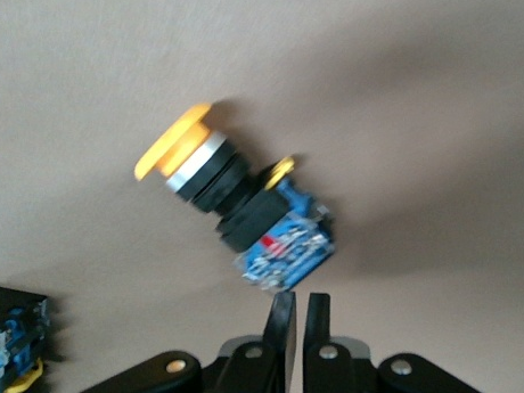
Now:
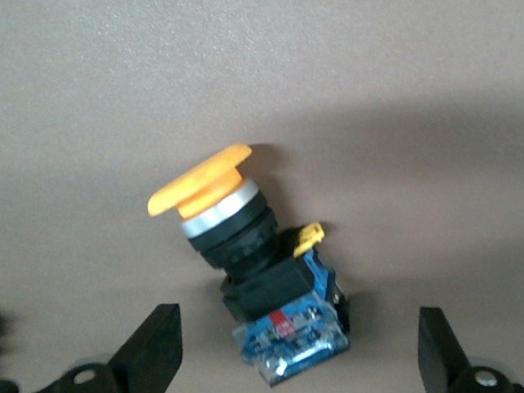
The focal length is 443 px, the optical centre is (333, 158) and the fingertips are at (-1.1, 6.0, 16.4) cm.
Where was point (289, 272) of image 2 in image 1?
[266, 200]
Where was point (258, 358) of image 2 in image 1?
[260, 278]
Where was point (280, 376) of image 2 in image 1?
[283, 289]
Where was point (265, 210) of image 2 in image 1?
[235, 154]
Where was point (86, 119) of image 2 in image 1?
[69, 115]
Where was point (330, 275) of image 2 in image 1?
[311, 199]
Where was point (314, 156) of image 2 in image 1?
[272, 99]
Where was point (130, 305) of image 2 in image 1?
[153, 265]
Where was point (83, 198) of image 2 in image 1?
[88, 184]
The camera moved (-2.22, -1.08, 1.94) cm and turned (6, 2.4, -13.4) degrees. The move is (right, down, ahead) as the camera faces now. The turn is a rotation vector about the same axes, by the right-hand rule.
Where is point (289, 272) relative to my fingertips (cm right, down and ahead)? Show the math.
Match in image 1: (266, 200)
Lens distortion: small
Corrected for the turn = (266, 200) rotated by (-6, -2.4, 13.4) degrees = (232, 228)
Shift in x = 232 - 289 = -57 px
Pixels from centre = 232 - 333 = -101 px
Depth = (focal length * move right - pixels from centre * move ahead) / shift = (443 * (-2.22) - (-101) * 1.94) / (-57) = (-983.46 - (-195.94)) / (-57) = -787.52 / (-57) = 13.8 cm
Right of the camera = (x - centre x) * depth / focal length = (289 - 333) * 13.8 / 443 = -1.4 cm
Down from the camera = (y - centre y) * depth / focal length = (272 - 158) * 13.8 / 443 = 3.6 cm
Offset = (right, down, depth) - fingertips = (-1.4, 3.6, 13.8) - (-1.1, 6.0, 16.4) = (-0.3, -2.4, -2.6) cm
If I closed now, would that point be between the fingertips? no
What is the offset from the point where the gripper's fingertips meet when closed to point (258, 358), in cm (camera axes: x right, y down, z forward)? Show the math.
Match in image 1: (260, 278)
Lens distortion: small
Corrected for the turn = (260, 278) rotated by (-6, -2.4, 13.4) degrees = (206, 307)
Shift in x = 206 - 258 = -52 px
Pixels from centre = 206 - 333 = -127 px
Depth = (focal length * move right - pixels from centre * move ahead) / shift = (443 * (-2.22) - (-127) * 1.94) / (-52) = (-983.46 - (-246.38)) / (-52) = -737.08 / (-52) = 14.2 cm
Right of the camera = (x - centre x) * depth / focal length = (258 - 333) * 14.2 / 443 = -2.4 cm
Down from the camera = (y - centre y) * depth / focal length = (358 - 158) * 14.2 / 443 = 6.4 cm
Offset = (right, down, depth) - fingertips = (-2.4, 6.4, 14.2) - (-1.1, 6.0, 16.4) = (-1.3, 0.4, -2.2) cm
If I closed now, would that point be between the fingertips? yes
